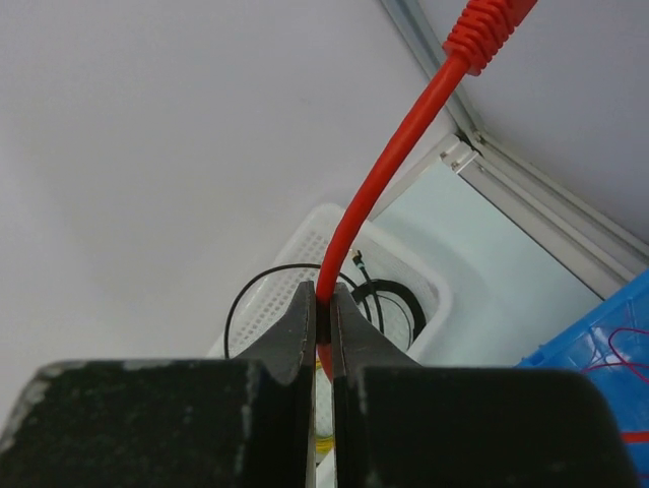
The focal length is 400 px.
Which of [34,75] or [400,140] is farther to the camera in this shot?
[34,75]

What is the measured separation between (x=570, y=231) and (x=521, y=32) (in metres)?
0.249

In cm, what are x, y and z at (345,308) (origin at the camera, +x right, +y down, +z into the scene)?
(0.6, 1.8, 11.3)

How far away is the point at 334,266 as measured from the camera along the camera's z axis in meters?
0.120

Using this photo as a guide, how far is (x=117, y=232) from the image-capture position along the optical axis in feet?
1.705

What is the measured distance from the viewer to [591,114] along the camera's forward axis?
1.102 ft

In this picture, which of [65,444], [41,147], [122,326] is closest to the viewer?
[65,444]

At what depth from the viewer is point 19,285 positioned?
0.514m

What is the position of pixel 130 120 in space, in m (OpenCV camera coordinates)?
(-0.216, -0.137, 0.441)

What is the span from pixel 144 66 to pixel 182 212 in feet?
0.625

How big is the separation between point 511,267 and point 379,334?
0.437 meters

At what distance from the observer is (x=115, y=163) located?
0.464 metres

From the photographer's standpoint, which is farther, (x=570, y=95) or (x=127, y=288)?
(x=127, y=288)

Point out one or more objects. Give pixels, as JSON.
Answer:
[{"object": "thick red cable", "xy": [405, 133]}]

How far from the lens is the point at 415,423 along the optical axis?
31 millimetres

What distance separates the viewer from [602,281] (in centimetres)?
41.9

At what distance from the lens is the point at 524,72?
14.71 inches

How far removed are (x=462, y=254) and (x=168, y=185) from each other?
0.392m
